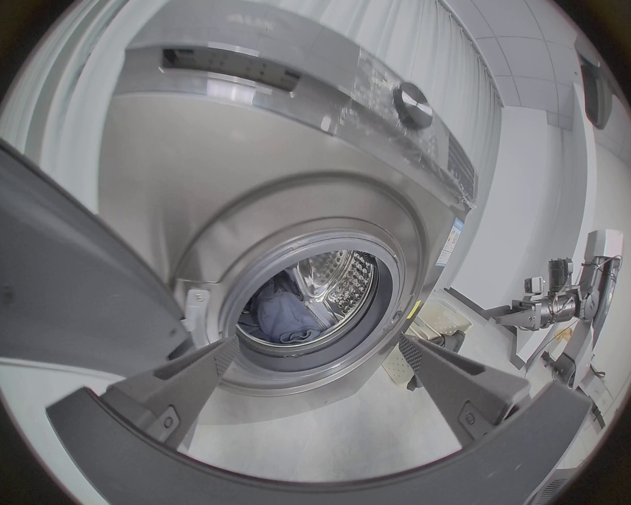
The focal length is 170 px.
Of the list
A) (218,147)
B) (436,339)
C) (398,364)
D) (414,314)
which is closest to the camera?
(218,147)

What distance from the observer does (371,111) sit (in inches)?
5.19

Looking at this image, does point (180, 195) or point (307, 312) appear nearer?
point (180, 195)

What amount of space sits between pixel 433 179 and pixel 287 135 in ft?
0.698

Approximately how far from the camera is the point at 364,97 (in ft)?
0.402

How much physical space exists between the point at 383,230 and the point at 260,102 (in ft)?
0.677

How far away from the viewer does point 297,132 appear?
128mm

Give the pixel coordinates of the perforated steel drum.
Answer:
(345,276)

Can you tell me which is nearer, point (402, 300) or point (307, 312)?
point (402, 300)

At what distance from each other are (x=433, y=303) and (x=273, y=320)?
86.6 centimetres

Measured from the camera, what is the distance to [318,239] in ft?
0.627

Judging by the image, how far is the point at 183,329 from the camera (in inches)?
4.83

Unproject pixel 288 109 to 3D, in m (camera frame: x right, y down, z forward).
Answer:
(-0.022, -0.117, 0.115)

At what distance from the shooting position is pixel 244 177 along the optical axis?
0.131 metres

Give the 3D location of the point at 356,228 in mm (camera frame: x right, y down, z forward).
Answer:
(52, -29, 211)

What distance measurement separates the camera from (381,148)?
15.9cm

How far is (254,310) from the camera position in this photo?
506mm

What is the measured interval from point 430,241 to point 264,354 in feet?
1.300
